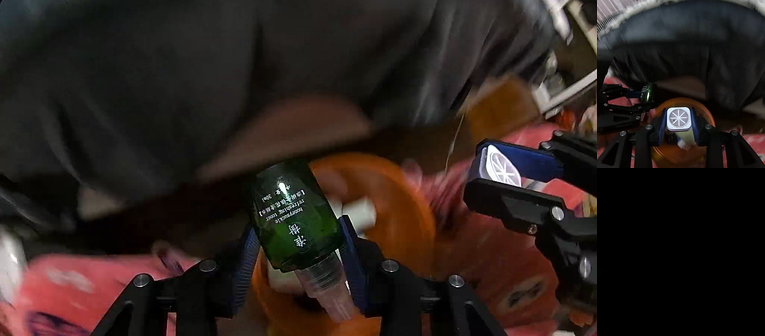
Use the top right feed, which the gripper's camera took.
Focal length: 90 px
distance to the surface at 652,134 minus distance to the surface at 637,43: -4.2 inches
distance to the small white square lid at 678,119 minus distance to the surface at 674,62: -4.3 inches
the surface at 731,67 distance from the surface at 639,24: 7.7 inches
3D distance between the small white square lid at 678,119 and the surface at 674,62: 5.7 inches
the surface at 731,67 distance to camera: 5.2 inches
